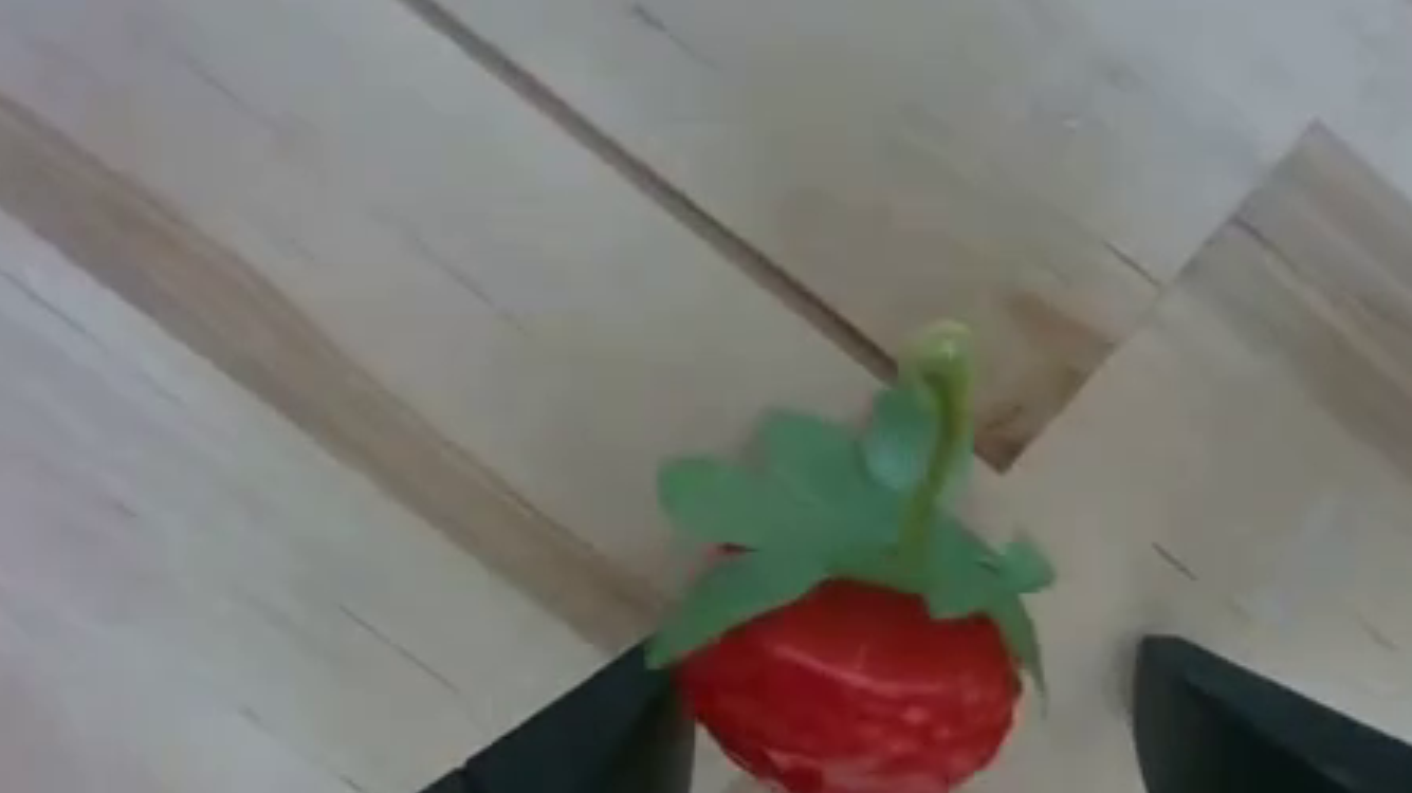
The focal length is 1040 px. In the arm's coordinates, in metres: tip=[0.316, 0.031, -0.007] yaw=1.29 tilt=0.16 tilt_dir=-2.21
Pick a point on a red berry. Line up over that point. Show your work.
Red berry: at (855, 689)
Where the gripper would land: (943, 675)
Offset right in the image ≈ -0.007 m
Offset up in the image ≈ 0.005 m
Image right, in the arm's axes = (cos(yaw), sin(yaw)) = (cos(1.29), sin(1.29)) = (0.277, 0.961)
Image up, in the arm's axes = (-sin(yaw), cos(yaw)) = (-0.961, 0.277)
Move = offset right × image right + offset up × image up = -0.007 × (0.277, 0.961) + 0.005 × (-0.961, 0.277) = (-0.007, -0.005) m
New position = tip + move = (0.316, 0.031) + (-0.007, -0.005) = (0.309, 0.026) m
Distance to move = √((-0.007)² + (-0.005)²) = 0.009 m
Already lined up (within 0.02 m)? 0.009 < 0.02, so yes
